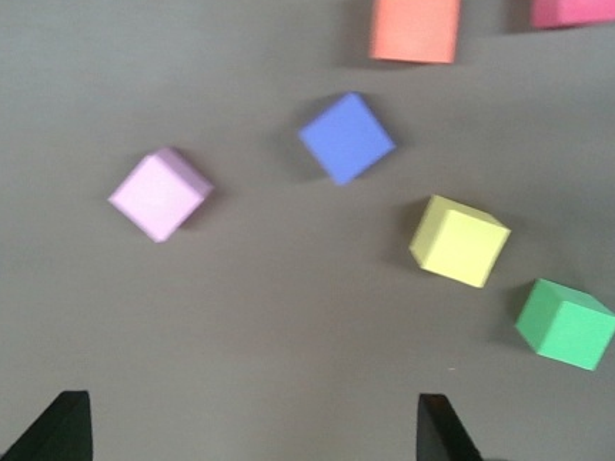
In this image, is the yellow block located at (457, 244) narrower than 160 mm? yes
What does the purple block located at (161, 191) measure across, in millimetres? Just about 80 mm.
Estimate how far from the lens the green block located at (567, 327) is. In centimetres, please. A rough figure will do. 53 cm from the camera.
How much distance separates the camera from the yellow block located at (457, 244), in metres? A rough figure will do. 0.52 m.
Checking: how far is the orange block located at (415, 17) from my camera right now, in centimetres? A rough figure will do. Close to 47 cm.
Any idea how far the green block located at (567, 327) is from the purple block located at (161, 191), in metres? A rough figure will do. Close to 0.41 m.
